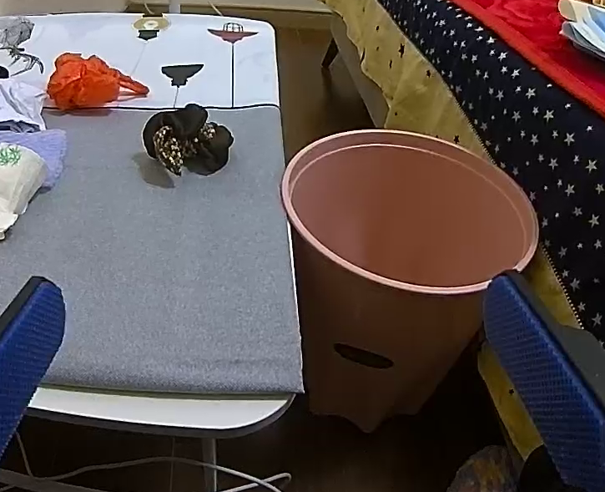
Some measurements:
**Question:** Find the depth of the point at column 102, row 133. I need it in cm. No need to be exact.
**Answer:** 49

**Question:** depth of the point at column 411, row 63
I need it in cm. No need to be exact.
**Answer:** 73

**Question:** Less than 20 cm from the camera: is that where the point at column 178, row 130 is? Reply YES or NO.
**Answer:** NO

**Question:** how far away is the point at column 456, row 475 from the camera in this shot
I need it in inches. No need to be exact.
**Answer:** 21

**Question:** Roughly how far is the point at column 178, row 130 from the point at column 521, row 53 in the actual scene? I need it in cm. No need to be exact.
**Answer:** 36

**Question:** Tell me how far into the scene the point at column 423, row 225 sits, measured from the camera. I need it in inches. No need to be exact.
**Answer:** 24

